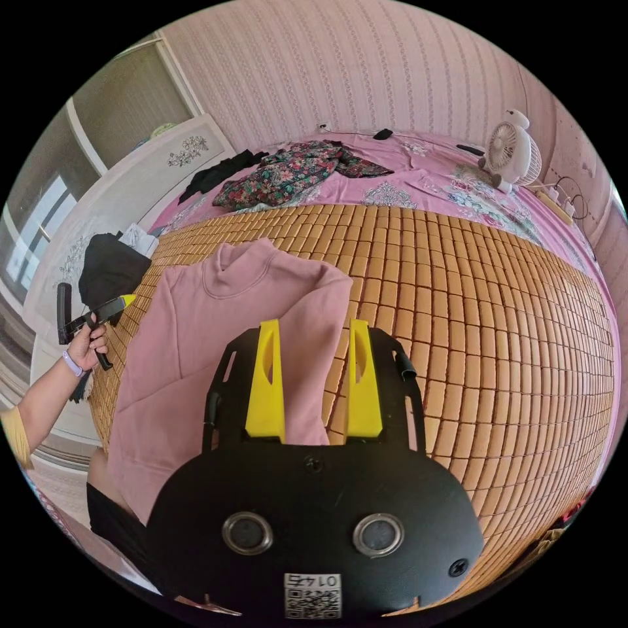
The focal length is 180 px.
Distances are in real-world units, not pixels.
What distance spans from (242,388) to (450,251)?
0.368 metres

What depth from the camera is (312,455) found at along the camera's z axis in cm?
4.6

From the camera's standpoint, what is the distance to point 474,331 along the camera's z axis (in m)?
0.198

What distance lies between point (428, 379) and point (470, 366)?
0.211 feet

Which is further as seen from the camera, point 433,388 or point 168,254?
point 168,254

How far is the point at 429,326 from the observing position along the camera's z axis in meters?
0.220

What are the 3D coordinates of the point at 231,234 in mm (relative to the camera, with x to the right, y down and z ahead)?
(-233, -237, 453)

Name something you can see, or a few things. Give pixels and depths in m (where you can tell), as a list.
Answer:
- shirt (216, 314)
- pink bedsheet (425, 183): 0.377 m
- mat (490, 314)
- small white fan (510, 140)

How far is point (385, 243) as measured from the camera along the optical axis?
305 mm

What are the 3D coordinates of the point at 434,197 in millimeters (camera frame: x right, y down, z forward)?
(303, -310, 346)

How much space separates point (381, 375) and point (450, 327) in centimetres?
20.8

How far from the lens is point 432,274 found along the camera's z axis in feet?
0.835

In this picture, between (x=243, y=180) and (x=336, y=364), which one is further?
(x=243, y=180)

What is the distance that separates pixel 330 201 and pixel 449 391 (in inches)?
18.38

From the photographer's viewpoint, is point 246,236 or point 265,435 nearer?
point 265,435

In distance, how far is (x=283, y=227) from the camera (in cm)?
39.4

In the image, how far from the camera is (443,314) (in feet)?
0.727

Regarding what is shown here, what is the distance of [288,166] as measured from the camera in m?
0.436
